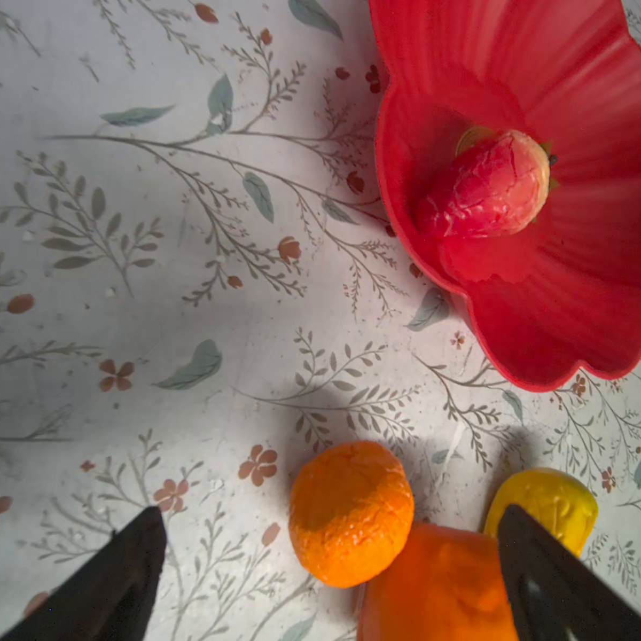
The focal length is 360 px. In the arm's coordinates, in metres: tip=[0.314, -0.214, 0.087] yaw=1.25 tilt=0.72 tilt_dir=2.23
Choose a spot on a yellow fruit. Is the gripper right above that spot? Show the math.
Yellow fruit: at (556, 499)
Going straight down, the gripper lands at: (253, 462)
Offset right in the image ≈ 0.157 m
Offset up in the image ≈ -0.027 m
Image right, in the arm's axes = (cos(yaw), sin(yaw)) = (cos(1.25), sin(1.25)) = (0.315, 0.949)
Image up, in the arm's axes = (-sin(yaw), cos(yaw)) = (-0.949, 0.315)
Move = offset right × image right + offset up × image up = 0.157 × (0.315, 0.949) + (-0.027) × (-0.949, 0.315) = (0.075, 0.140) m
New position = tip + move = (0.314, -0.214) + (0.075, 0.140) = (0.389, -0.074) m
Distance to move = √(0.075² + 0.140²) = 0.159 m
Lined up (within 0.02 m)? 0.159 ≥ 0.02, so no
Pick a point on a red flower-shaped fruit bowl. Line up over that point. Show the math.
Red flower-shaped fruit bowl: at (541, 68)
Going straight down, the gripper lands at: (253, 462)
Offset right in the image ≈ 0.188 m
Offset up in the image ≈ 0.230 m
Image right, in the arm's axes = (cos(yaw), sin(yaw)) = (cos(1.25), sin(1.25)) = (0.315, 0.949)
Image up, in the arm's axes = (-sin(yaw), cos(yaw)) = (-0.949, 0.315)
Move = offset right × image right + offset up × image up = 0.188 × (0.315, 0.949) + 0.230 × (-0.949, 0.315) = (-0.159, 0.251) m
New position = tip + move = (0.314, -0.214) + (-0.159, 0.251) = (0.155, 0.037) m
Distance to move = √((-0.159)² + 0.251²) = 0.297 m
Lined up already (within 0.02 m)? 0.297 ≥ 0.02, so no
